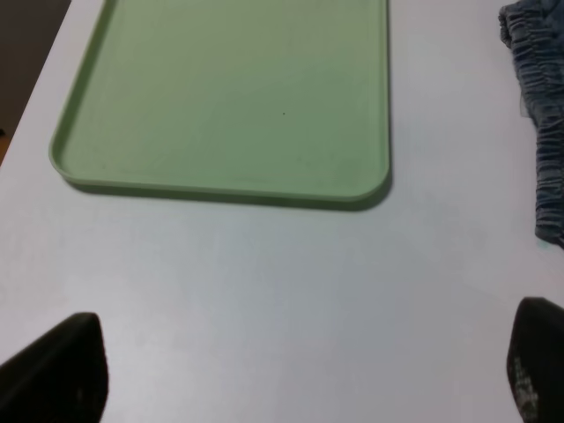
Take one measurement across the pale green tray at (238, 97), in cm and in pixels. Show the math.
Real size ~ 26.9 cm
Edge pixels: (68, 100), (387, 100)
Apparent size = 387 - 68 = 319 px
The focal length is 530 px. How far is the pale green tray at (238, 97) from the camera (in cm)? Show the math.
Depth = focal length * real size / apparent size = 530 * 26.9 / 319 = 44.7 cm
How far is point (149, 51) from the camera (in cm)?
48.9
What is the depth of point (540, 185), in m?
0.388
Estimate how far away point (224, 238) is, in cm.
39.5
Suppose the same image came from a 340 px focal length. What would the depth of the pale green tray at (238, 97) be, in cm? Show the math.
Depth = focal length * real size / apparent size = 340 * 26.9 / 319 = 28.7 cm
